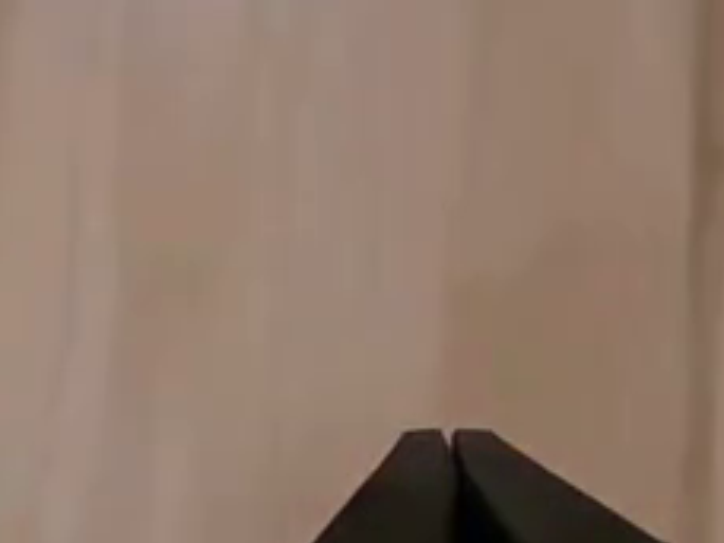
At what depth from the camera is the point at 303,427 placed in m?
0.201

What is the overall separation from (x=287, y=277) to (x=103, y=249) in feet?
0.124

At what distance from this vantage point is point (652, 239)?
0.213 meters

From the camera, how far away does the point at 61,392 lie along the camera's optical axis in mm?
201

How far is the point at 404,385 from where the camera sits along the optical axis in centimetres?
20.4

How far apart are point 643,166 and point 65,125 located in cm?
12.1

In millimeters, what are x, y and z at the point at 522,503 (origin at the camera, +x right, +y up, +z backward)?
(13, -19, -85)

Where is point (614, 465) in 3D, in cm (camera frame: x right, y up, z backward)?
(5.0, -3.8, -20.2)

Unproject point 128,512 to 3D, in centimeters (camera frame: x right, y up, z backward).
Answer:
(-4.5, -4.7, -19.6)

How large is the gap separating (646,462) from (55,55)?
0.483ft

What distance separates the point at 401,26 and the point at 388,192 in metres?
0.037

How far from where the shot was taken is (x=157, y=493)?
19.7 cm

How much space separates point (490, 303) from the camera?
20.9 cm

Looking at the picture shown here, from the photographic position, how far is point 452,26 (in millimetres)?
222

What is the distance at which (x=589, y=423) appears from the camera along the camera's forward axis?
0.204 meters

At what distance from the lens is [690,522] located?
0.200 meters

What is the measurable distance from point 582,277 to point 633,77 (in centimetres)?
4.6

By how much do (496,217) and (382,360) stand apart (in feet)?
0.125
